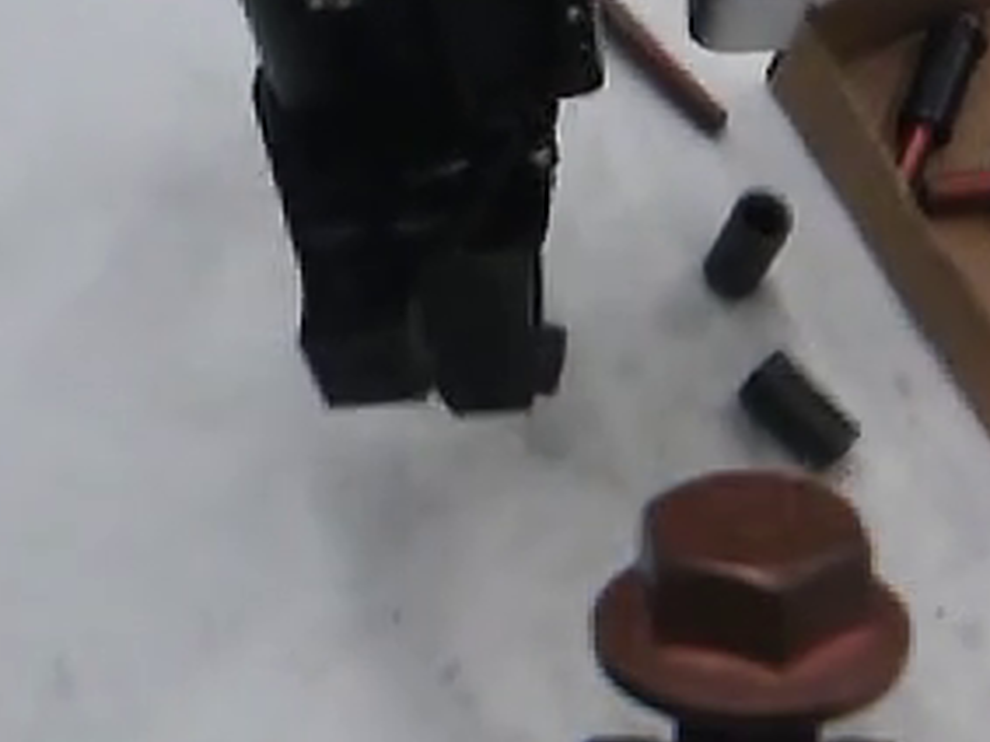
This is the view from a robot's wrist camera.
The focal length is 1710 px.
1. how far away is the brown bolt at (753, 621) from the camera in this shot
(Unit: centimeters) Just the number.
10.3
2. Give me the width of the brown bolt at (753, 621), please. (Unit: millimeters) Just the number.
19
